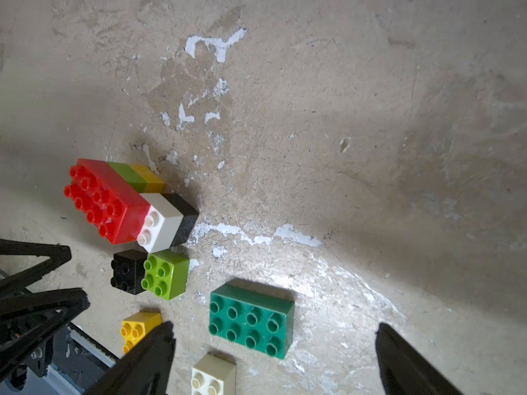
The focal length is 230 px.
what sideways move puts the gripper in line with the red brick seen at (104, 201)? A rough figure will do. Use a full sentence. Answer: Taken left-right from the claw, the red brick seen at (104, 201) is located 12cm to the left.
I need the approach-axis distance from the fingertips to the dark green brick seen at (251, 323). A rough figure will do. Use a full sentence. Answer: Ignoring sideways offset, the dark green brick seen at (251, 323) is ahead of the fingertips along the tool axis by 5cm.
On which side, left or right, of the fingers is the dark green brick seen at (251, 323)? Use a full sentence. Answer: To line up with the dark green brick seen at (251, 323), the gripper must shift left.
Does the TCP fall short of the red brick seen at (104, 201) after 20cm along its heading? Answer: Nope
